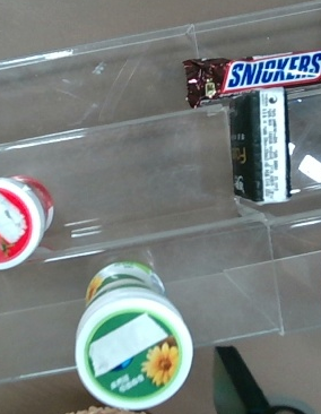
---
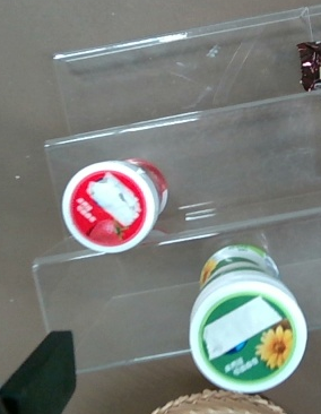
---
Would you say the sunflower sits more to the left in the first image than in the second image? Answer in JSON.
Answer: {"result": "yes"}
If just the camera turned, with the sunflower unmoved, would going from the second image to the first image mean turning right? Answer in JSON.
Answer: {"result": "yes"}
